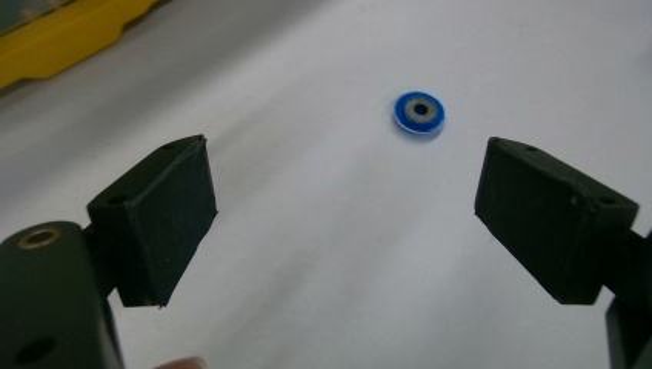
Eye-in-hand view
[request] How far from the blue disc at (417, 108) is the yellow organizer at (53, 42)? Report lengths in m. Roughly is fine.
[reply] 0.21 metres.
